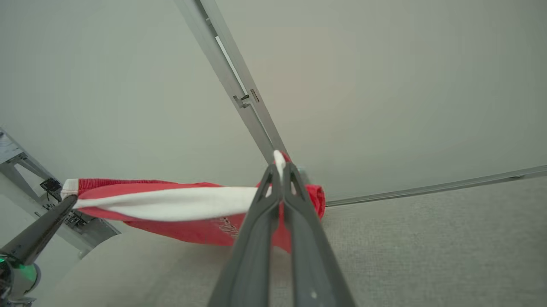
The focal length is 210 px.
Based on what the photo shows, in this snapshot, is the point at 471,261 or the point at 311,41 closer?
the point at 471,261

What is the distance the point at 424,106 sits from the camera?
0.46m

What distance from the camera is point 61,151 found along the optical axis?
2.456 feet

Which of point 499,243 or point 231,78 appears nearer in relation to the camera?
point 499,243

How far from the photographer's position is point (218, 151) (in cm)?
63.4

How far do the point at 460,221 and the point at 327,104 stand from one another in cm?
34.3

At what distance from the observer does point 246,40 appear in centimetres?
45.0

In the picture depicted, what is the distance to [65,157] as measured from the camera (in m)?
0.76

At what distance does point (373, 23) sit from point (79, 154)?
3.233ft

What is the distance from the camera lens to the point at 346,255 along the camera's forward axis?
0.24m

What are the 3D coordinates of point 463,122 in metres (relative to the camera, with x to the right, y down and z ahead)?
(0.427, -0.070, 0.463)

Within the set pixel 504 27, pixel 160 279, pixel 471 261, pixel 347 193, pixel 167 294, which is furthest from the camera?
pixel 347 193

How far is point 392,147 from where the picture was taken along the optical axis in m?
0.53

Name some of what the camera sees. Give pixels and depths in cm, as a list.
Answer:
- grey cushion (427, 238): 21.8 cm

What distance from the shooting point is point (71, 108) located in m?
0.63

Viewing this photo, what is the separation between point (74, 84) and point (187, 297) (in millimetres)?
677

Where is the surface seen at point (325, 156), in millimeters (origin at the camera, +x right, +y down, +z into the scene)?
(143, 9, 580)

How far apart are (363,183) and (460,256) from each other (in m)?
0.43
